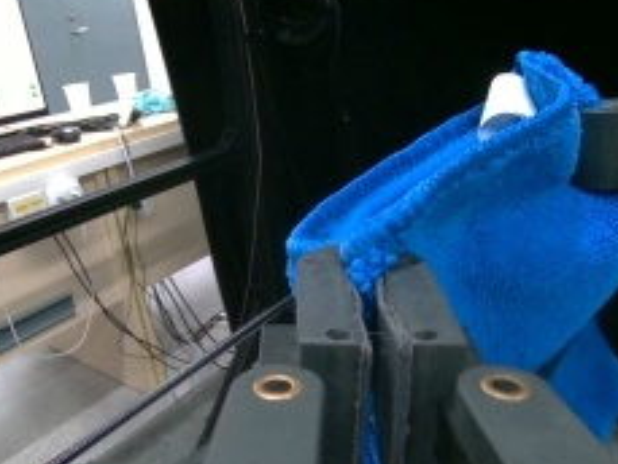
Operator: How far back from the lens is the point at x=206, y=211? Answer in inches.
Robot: around 51.9 in
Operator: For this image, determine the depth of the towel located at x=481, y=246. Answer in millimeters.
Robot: around 154 mm
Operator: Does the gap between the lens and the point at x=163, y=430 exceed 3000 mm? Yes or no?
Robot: no
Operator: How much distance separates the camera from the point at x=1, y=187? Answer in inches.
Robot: around 47.7 in
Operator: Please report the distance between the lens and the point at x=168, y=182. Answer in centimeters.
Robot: around 116.3 cm
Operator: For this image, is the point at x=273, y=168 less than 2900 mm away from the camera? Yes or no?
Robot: yes
